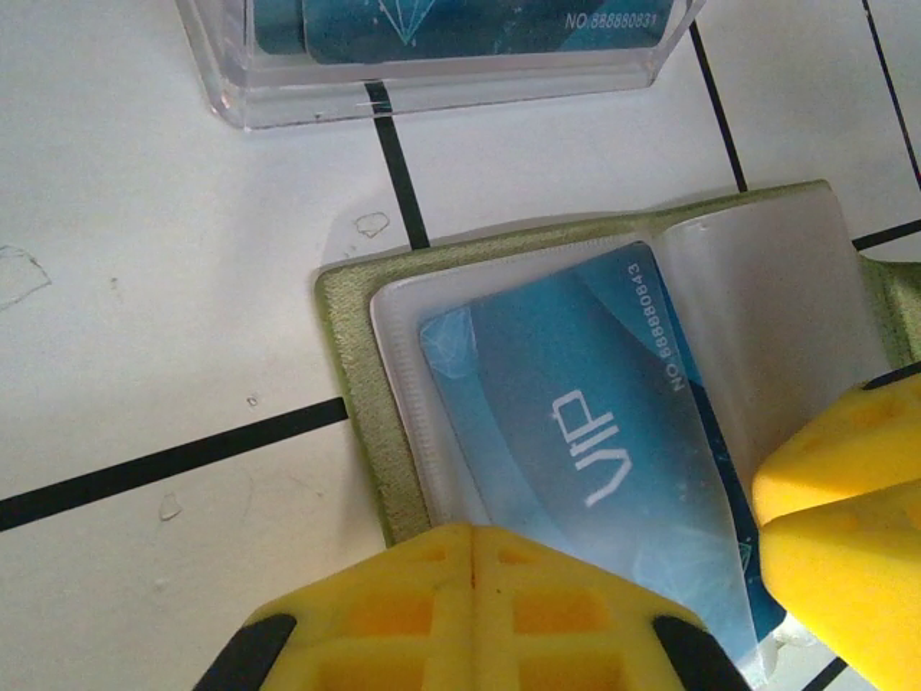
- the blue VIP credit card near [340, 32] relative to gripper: Left by 2.1 centimetres, up by 7.7 centimetres, forward by 3.5 centimetres
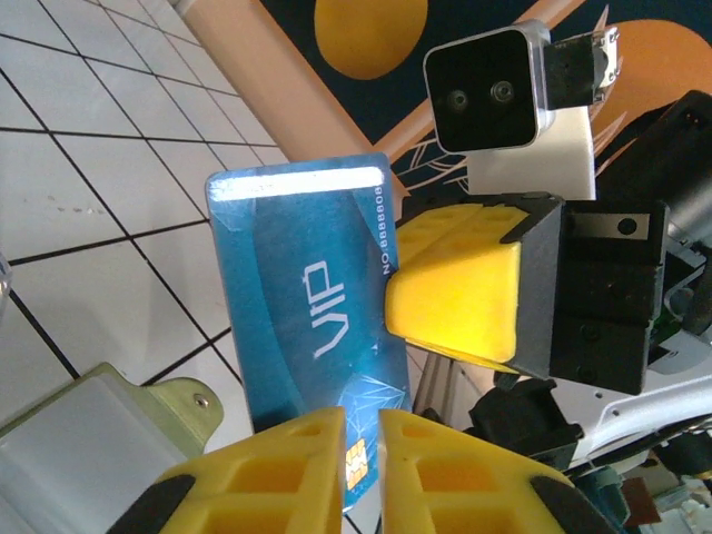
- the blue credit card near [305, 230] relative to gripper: Left by 1.1 centimetres, up by 3.9 centimetres, forward by 1.5 centimetres
